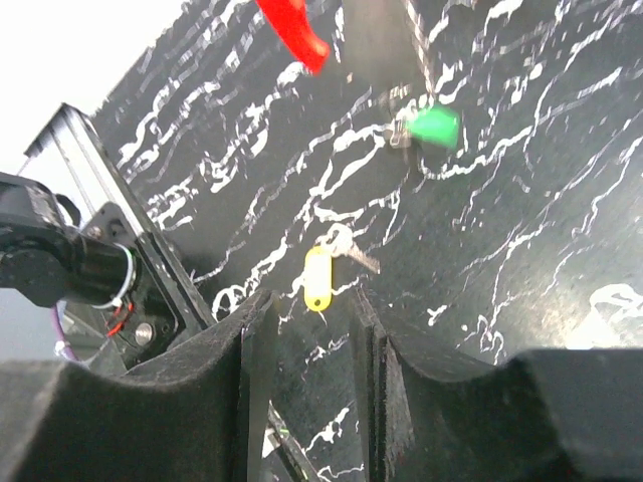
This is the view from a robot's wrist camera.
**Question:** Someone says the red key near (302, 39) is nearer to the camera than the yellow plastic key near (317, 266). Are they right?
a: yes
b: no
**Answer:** a

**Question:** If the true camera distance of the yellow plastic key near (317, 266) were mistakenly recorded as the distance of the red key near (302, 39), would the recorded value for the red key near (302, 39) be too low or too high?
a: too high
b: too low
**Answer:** a

